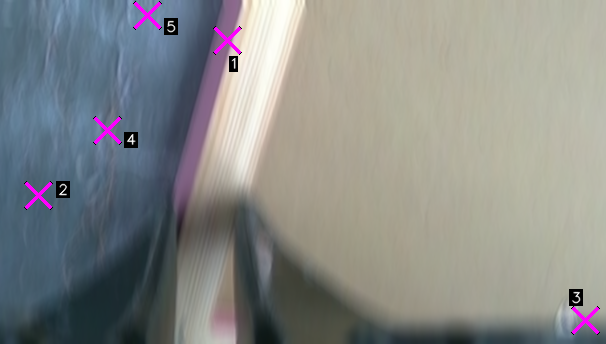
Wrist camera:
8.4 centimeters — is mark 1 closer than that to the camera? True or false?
false
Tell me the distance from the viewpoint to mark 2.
around 14.7 centimeters
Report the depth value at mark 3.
around 21.8 centimeters
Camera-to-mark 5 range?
around 14.4 centimeters
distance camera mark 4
around 14.9 centimeters
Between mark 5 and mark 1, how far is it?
around 2.3 centimeters
